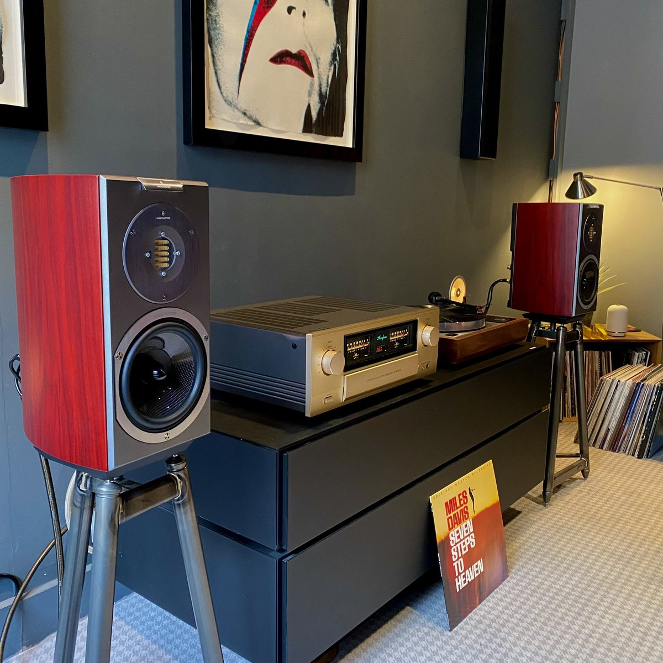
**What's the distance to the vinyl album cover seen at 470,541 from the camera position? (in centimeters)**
Its depth is about 234.2 centimeters.

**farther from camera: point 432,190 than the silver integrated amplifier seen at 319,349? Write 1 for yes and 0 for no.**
1

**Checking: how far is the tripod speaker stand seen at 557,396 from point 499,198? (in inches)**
About 37.8 inches.

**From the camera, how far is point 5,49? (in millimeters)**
Roughly 1945 millimeters.

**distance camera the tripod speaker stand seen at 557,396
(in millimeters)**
That's 2786 millimeters.

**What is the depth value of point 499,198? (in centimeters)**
It's roughly 349.6 centimeters from the lens.

